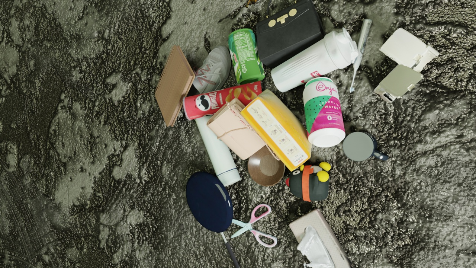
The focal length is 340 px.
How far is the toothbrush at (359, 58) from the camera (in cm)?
87.0
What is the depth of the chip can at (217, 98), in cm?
99.3
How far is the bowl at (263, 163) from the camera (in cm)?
98.8
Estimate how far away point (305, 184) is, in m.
0.853
